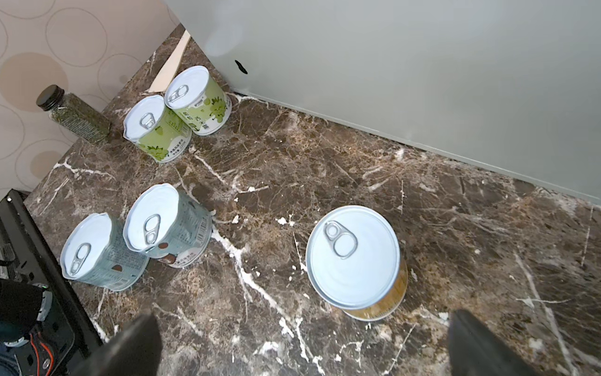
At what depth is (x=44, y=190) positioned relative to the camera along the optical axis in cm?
58.0

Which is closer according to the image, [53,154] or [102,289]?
[102,289]

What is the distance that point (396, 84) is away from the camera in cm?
26.2

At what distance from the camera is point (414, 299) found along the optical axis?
0.281 meters

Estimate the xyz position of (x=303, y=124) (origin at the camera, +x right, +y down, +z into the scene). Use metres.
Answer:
(0.005, -0.080, 0.409)

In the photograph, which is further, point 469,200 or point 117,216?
point 117,216

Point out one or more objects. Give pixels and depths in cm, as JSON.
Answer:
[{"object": "small herb bottle", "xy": [75, 115], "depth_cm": 52.7}]

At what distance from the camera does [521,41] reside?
0.560 feet

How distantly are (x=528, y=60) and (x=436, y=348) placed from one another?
0.207m

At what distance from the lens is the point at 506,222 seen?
0.276 meters

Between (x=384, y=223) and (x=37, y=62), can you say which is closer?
(x=384, y=223)

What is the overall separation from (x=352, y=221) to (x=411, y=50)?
133 mm

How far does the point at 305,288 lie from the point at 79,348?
28.8 cm

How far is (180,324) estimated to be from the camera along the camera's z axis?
36.0 cm

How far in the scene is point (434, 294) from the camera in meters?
0.277

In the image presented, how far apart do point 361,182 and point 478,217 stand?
113 mm

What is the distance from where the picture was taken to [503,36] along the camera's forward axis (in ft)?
0.571

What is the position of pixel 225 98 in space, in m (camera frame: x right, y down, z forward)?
(-0.113, -0.129, 0.466)
